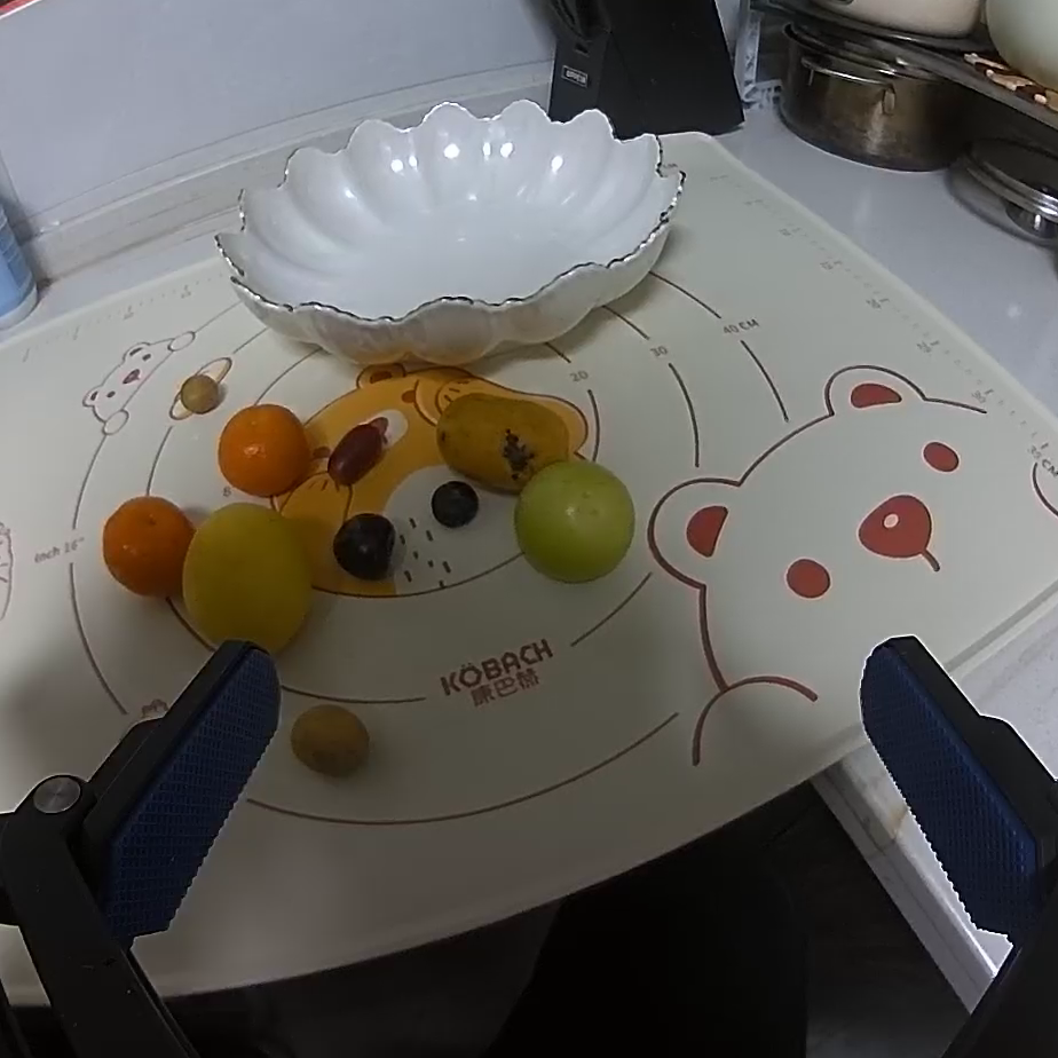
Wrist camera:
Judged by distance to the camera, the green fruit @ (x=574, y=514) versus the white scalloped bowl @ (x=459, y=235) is closer.
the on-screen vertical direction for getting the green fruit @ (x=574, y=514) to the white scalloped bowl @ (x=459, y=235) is up
